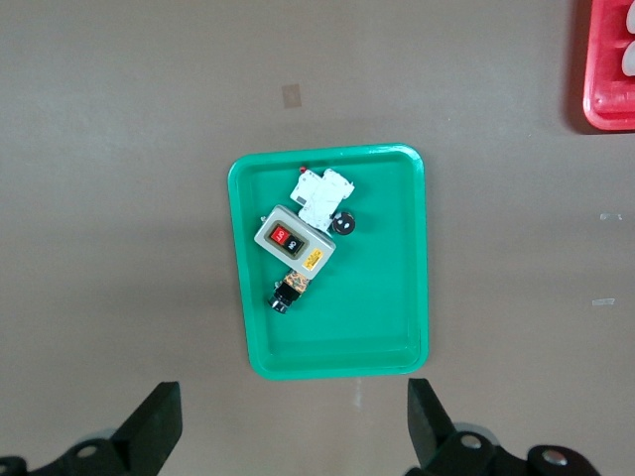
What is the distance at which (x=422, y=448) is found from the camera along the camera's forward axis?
0.128 m

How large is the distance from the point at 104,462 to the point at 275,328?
0.492m

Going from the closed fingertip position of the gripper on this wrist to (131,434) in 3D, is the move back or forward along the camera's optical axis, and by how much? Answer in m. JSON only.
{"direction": "back", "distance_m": 0.050}

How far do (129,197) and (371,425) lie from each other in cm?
51.1

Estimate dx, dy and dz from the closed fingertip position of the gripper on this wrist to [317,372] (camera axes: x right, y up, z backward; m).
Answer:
(0.005, -0.132, -0.410)

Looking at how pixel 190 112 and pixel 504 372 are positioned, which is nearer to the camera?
pixel 190 112

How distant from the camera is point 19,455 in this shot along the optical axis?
2.122 ft

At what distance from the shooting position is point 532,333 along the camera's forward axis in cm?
57.5

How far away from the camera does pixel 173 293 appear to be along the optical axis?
1.905 feet

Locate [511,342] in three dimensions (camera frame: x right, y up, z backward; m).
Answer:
(0.289, -0.152, -0.579)

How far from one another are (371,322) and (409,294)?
7.2 centimetres

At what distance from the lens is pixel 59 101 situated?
1.733 feet

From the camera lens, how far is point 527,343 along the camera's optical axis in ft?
1.899

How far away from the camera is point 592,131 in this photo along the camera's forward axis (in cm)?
51.4

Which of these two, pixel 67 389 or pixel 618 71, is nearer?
pixel 618 71

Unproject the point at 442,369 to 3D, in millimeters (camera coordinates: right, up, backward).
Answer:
(188, -196, -592)

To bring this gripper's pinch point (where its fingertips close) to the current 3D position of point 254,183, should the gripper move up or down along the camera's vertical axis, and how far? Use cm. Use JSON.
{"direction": "up", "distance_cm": 14.4}

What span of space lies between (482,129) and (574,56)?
0.144 metres

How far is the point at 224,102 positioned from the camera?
0.521 metres

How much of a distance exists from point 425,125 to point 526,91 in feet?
0.456

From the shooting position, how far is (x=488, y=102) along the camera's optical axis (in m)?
0.511

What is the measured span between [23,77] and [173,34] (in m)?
0.219

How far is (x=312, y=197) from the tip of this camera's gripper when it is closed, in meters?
0.367

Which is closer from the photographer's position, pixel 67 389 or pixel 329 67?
pixel 329 67

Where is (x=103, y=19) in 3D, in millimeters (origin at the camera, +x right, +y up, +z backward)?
(-287, 295, -504)
